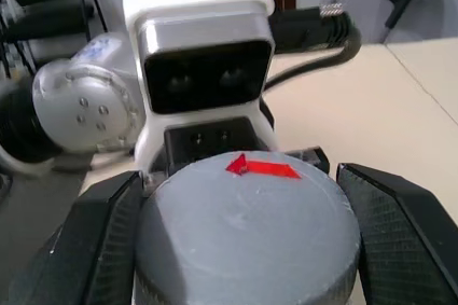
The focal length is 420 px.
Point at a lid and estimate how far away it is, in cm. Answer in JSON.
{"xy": [248, 255], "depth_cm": 7.8}
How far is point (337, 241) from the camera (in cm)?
8.0
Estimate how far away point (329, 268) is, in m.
0.076
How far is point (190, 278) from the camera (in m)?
0.076
